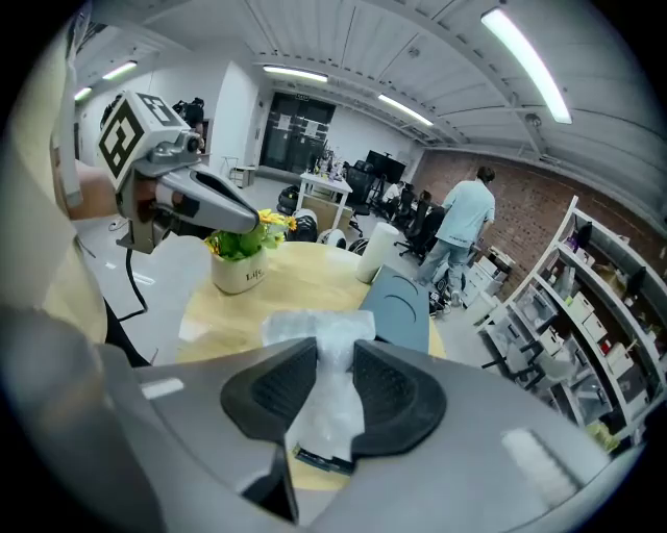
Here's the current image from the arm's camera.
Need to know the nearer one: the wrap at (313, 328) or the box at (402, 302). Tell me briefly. That would be the wrap.
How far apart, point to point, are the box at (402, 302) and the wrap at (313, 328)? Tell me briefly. Best guess: 27.6 cm.
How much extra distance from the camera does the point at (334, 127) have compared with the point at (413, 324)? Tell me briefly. Looks like 341.2 cm.
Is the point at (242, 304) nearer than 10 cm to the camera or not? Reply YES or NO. NO.
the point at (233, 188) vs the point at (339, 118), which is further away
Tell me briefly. I think the point at (339, 118).
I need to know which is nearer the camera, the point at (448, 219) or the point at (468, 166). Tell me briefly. Going with the point at (448, 219).
